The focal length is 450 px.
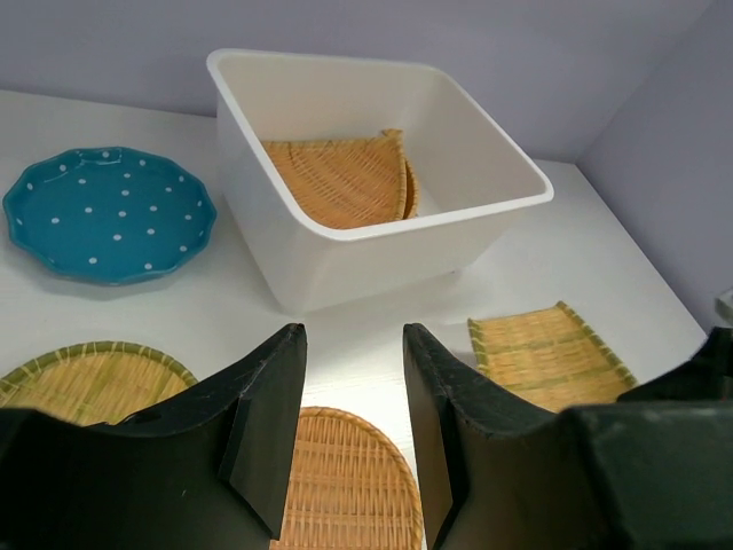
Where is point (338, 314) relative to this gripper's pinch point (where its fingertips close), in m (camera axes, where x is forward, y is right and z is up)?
(0.363, -0.030, -0.021)

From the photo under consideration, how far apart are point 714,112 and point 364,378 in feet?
2.507

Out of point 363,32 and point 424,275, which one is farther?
point 363,32

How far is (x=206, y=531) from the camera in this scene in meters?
0.068

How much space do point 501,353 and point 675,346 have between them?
0.368 m

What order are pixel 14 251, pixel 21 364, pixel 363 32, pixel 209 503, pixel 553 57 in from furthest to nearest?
pixel 553 57, pixel 363 32, pixel 14 251, pixel 21 364, pixel 209 503

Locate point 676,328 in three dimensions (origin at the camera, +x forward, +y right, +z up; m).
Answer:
(0.734, 0.508, -0.077)

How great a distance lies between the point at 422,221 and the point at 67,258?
34.4 centimetres

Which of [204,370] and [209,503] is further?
[204,370]

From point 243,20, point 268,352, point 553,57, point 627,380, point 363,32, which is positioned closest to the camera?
point 268,352

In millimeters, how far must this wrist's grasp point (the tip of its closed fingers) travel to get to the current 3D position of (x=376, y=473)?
300

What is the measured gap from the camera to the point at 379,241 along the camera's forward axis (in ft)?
1.282

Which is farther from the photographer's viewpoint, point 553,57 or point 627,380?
point 553,57

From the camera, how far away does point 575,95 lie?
84.0cm

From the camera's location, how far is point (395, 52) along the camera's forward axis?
667 millimetres

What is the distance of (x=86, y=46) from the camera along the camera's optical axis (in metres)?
0.540

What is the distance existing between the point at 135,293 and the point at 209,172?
0.210 metres

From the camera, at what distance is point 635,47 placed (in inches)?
30.86

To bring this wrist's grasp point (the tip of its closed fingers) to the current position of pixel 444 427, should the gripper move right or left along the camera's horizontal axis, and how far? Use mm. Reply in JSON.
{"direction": "right", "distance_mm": 18}

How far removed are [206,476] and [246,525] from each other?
0.026m

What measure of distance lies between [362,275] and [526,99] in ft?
1.873

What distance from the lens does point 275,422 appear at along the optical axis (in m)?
0.104

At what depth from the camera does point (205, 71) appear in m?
0.609

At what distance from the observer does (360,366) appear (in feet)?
1.579

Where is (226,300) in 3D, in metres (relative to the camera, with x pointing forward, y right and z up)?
(0.473, -0.152, -0.020)

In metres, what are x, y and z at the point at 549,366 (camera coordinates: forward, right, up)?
(0.523, 0.210, -0.099)

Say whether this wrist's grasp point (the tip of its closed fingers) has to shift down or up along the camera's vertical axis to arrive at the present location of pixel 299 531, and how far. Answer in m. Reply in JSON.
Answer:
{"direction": "down", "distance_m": 0.184}
